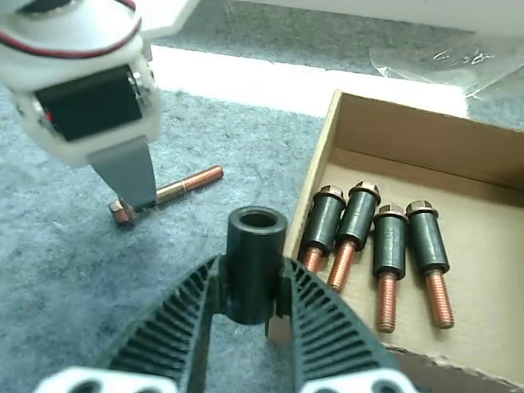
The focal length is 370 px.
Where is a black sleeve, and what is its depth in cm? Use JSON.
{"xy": [256, 237], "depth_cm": 11.3}
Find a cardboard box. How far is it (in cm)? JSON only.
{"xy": [409, 130], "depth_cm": 24.9}
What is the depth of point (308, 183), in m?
0.192
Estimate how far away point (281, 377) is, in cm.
18.2
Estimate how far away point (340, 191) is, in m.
0.232
